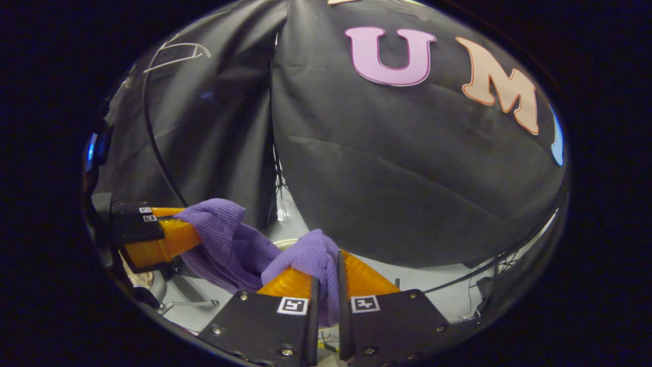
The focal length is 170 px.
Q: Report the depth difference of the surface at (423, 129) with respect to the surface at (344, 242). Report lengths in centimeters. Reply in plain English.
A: That's about -38.4 centimeters.
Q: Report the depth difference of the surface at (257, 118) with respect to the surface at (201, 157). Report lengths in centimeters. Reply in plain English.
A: That's about 10.2 centimeters.
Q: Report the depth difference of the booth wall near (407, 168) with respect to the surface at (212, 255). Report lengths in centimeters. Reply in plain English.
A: That's about 39.2 centimeters.
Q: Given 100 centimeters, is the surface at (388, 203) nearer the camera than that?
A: yes
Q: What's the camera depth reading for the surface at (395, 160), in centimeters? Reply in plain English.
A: Roughly 50.6 centimeters.
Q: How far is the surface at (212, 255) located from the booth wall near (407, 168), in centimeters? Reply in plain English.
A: Around 55.8 centimeters.
